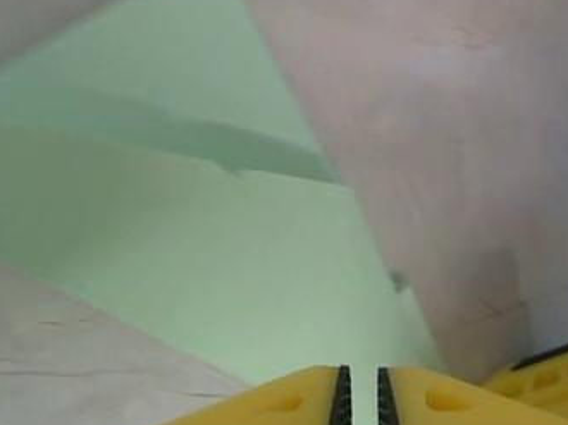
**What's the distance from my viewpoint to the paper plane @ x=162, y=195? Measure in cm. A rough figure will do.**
14 centimetres

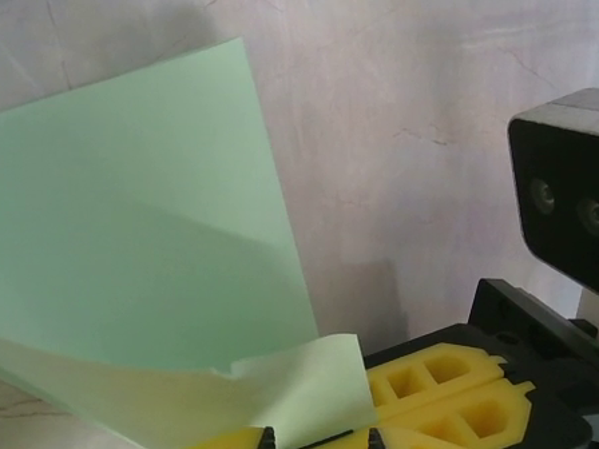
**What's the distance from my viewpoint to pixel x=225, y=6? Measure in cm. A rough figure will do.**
11 centimetres

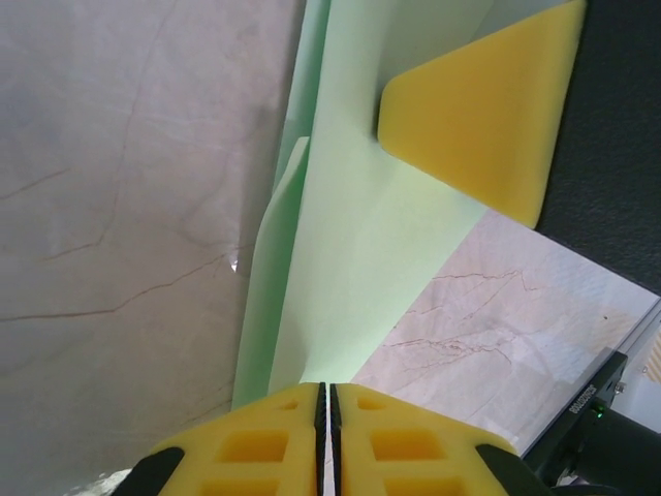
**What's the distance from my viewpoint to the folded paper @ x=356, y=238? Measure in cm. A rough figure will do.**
10 centimetres

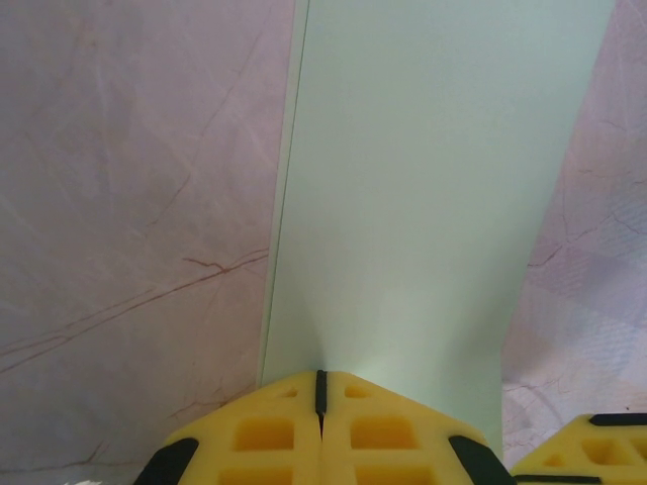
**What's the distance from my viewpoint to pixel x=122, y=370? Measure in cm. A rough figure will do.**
7 centimetres

